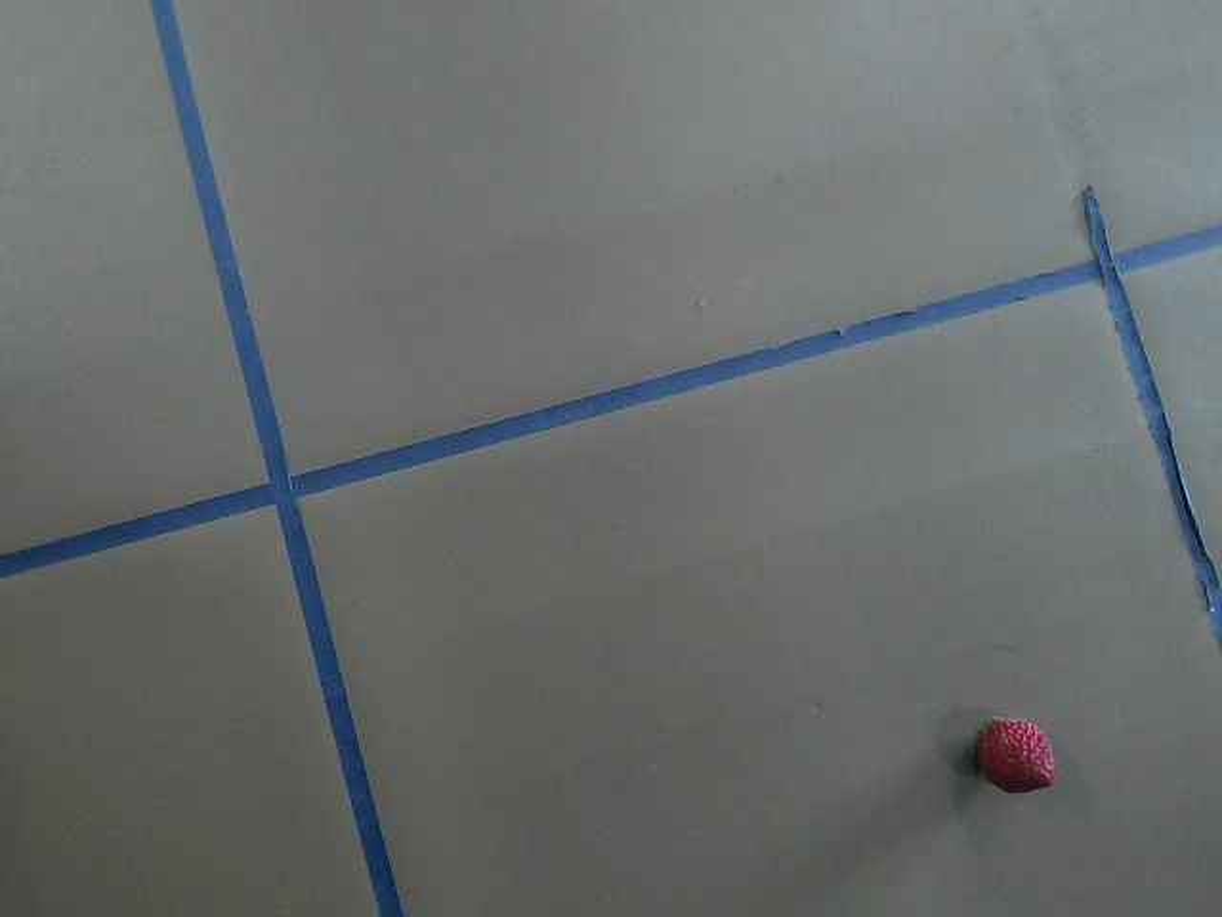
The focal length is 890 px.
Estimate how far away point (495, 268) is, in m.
0.41
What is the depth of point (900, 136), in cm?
42.5
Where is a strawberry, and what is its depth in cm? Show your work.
Position in the image: (1012, 749)
Endpoints: (1015, 721), (1015, 791)
Span in the image = 791 - 721 = 70 px
Physical span ≈ 2.9 cm
Distance from the camera = focal length × physical span / span in the image = 890 × 2.9 / 70 = 36.9 cm
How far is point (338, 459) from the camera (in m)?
0.40
